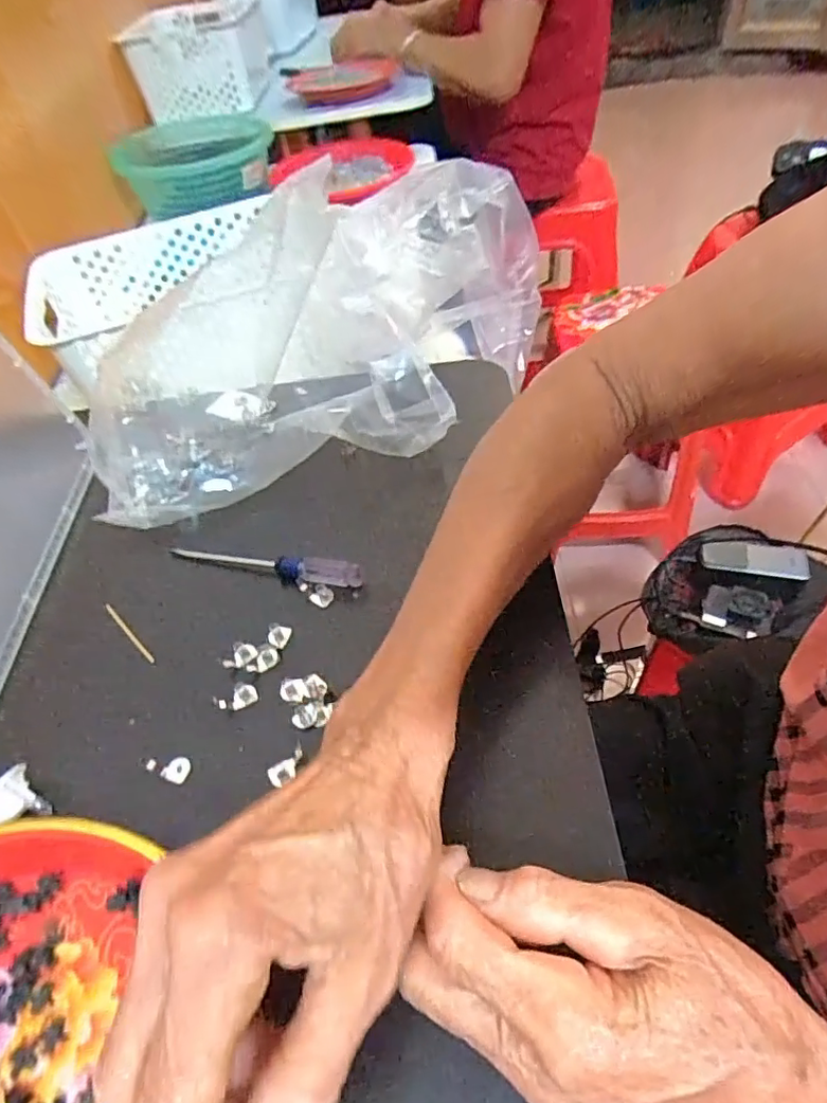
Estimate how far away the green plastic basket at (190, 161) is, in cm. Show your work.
Edges: (117, 175), (273, 134)
Actual span parallel to the image plane ≈ 26.2 cm
Apparent span = sqrt((273 - 117)^2 + (175 - 134)^2) = 161 px
Focal length ≈ 590 px
Depth = focal length * actual span / apparent span = 590 * 26.2 / 161 = 96.0 cm
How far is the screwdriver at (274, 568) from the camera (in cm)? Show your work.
Edges: (171, 555), (362, 576)
Actual span parallel to the image plane ≈ 11.2 cm
Apparent span = sqrt((362 - 171)^2 + (576 - 555)^2) = 192 px
Depth = focal length * actual span / apparent span = 590 * 11.2 / 192 = 34.4 cm
